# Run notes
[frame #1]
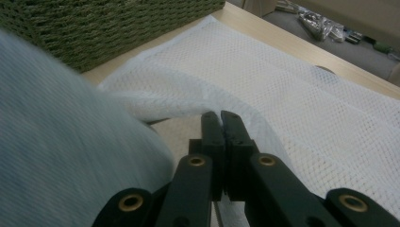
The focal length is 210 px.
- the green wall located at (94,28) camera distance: 250 millimeters
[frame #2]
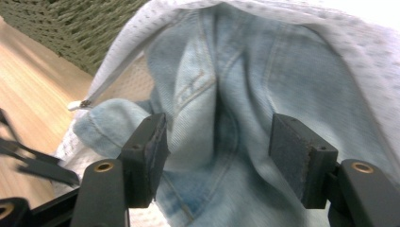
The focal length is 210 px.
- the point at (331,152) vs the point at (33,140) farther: the point at (33,140)
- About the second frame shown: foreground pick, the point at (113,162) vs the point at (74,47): the point at (113,162)
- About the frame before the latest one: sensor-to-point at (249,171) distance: 71 millimeters
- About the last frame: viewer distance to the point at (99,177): 61 millimeters
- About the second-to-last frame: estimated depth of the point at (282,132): 261 millimeters
